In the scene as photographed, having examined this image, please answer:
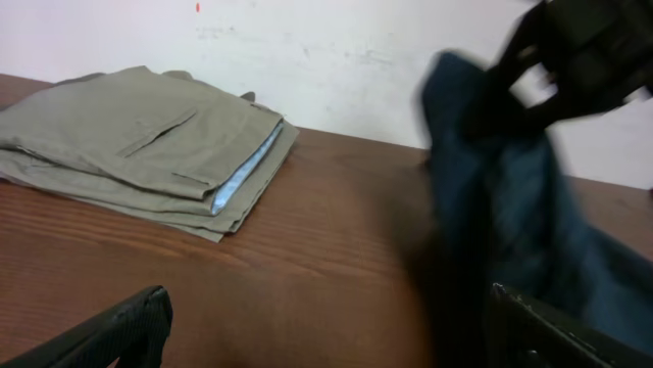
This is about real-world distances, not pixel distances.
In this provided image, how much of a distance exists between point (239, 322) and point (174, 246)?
0.342 ft

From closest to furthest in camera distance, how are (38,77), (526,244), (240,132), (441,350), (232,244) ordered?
(526,244) → (441,350) → (232,244) → (240,132) → (38,77)

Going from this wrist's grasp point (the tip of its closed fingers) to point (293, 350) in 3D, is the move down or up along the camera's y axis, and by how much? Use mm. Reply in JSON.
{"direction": "down", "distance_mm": 92}

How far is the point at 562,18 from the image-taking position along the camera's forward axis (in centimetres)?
15.6

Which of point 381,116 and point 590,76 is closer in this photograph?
point 590,76

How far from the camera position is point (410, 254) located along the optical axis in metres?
0.372

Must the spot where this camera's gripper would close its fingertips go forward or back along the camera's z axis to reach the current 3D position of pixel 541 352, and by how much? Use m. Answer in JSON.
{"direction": "back", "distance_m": 0.025}

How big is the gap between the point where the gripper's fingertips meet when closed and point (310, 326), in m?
0.197

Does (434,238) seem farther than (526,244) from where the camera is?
Yes

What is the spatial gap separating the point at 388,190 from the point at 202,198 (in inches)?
10.08

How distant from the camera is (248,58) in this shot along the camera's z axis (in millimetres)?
538

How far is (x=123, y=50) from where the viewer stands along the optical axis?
530 mm

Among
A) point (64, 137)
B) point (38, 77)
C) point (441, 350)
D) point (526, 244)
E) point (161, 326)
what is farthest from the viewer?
point (38, 77)

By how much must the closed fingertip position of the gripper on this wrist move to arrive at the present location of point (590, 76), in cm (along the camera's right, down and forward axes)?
(12.1, -8.4, 5.6)

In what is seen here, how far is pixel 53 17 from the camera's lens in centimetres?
50.5

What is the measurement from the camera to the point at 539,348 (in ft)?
0.233

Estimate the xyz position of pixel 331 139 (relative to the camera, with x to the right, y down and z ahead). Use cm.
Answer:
(0.3, -8.0, 58.6)

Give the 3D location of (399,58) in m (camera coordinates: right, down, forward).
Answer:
(0.114, -0.205, 0.539)

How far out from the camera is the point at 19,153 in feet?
1.139

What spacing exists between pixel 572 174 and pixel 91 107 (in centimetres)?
82.7

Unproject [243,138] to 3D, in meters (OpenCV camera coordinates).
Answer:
(-0.114, -0.061, 0.438)

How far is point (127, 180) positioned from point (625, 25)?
0.397m

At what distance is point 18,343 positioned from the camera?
0.219 metres

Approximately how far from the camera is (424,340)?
0.282 metres

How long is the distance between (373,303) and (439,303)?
0.067 m

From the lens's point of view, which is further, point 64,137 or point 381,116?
point 381,116

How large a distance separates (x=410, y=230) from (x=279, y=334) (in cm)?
21.3
